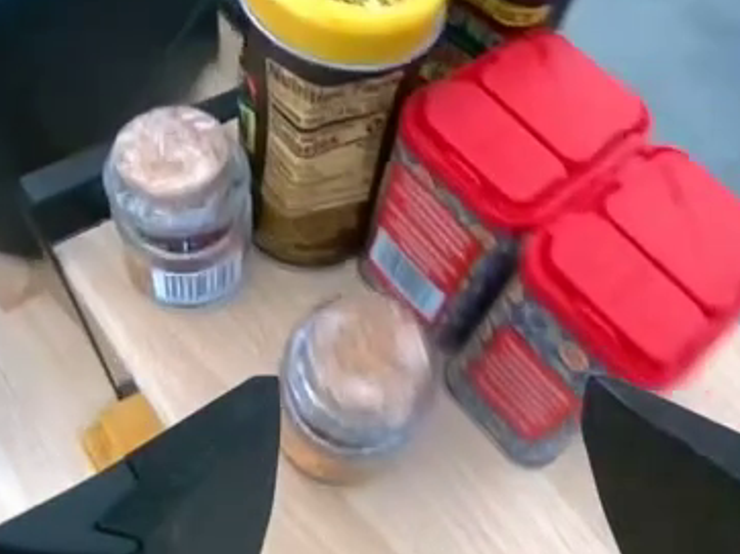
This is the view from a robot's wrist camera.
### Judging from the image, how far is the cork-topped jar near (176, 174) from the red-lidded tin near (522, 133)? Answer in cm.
9.0cm

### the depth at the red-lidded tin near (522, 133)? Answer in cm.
Estimated at 16.9cm.

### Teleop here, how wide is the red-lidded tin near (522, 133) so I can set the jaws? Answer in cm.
About 4.7cm, judging by the image.

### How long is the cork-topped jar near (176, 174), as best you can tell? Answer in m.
About 0.061m.

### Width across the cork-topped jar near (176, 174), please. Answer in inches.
Around 1.4in, I'd say.

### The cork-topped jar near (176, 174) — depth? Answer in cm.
Around 17.3cm.

